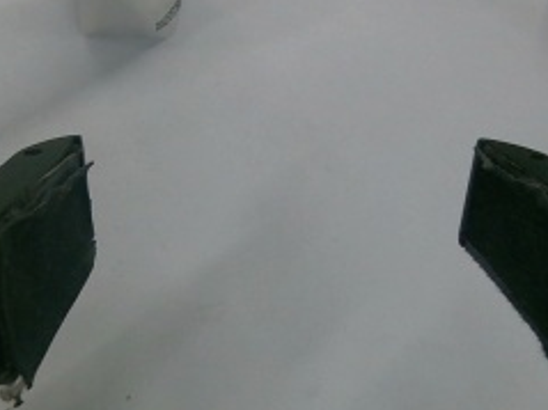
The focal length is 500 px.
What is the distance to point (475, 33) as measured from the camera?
273 millimetres

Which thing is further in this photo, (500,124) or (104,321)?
(500,124)

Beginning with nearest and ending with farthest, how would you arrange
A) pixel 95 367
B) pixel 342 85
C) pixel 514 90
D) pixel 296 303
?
pixel 95 367, pixel 296 303, pixel 342 85, pixel 514 90

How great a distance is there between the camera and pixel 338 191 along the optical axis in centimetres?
19.0

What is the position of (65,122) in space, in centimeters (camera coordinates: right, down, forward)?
(-7.6, -3.0, 17.6)

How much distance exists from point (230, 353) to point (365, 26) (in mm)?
180

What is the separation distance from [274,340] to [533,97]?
189 mm

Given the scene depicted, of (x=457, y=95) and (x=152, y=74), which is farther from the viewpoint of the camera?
(x=457, y=95)

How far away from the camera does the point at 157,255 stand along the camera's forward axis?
6.24 inches

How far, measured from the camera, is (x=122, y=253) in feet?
0.51

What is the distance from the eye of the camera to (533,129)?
239mm

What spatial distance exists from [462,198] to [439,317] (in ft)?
0.18

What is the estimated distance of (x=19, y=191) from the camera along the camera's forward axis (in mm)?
76

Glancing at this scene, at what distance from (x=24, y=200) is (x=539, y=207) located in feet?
0.27

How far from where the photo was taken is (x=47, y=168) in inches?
3.33

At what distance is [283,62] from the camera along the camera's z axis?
0.22 m

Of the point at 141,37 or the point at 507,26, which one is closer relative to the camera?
the point at 141,37

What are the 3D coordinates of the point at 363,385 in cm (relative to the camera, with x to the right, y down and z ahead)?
(2.6, 5.4, 15.3)

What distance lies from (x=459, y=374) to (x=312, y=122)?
0.350 feet

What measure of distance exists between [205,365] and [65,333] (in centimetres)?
4.1

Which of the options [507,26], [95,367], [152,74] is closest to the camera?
[95,367]

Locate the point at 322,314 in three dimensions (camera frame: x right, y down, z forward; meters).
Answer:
(0.015, 0.035, 0.161)

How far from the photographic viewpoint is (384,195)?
194 mm
